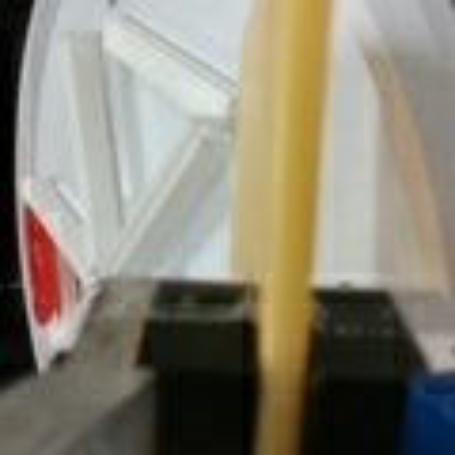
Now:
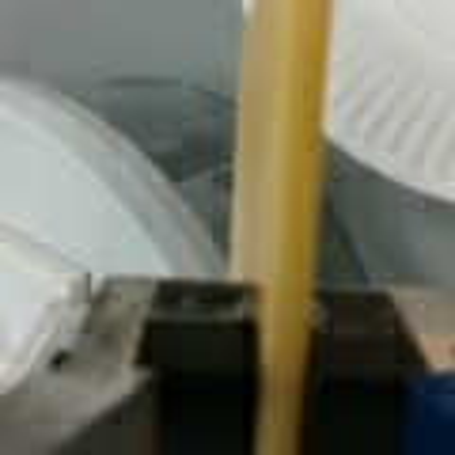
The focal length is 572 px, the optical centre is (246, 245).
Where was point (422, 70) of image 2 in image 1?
out of view
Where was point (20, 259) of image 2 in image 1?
[179, 78]
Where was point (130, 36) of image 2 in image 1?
out of view
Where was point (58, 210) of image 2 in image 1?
[239, 10]
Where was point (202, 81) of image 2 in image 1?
out of view
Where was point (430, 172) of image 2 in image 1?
out of view
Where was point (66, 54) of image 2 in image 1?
out of view
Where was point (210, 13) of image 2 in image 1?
out of view
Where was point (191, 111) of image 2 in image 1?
out of view
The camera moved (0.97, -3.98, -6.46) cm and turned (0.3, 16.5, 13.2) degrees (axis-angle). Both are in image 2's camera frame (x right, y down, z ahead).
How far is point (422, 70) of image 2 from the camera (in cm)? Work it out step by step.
Same point in image 1: out of view, so can't triangulate
Estimated depth ≈ 19.7 cm
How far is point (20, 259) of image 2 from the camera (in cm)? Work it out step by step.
Same point in image 1: (179, 78)
Lens distortion: small
Without the rotation = (179, 78) rotated by (-0.3, -16.5, -13.2) degrees = (-38, 108)
Disparity in y = 108 - 259 = -151 px
Pixels from centre = 108 - 245 = -137 px
Depth = (focal length × move down - pixels from centre × move ahead) / disparity = (572 × (-3.98) - (-137) × (-6.46)) / (-151) = (-2276.56 - 885.02) / (-151) = -3161.58 / (-151) = 20.9 cm
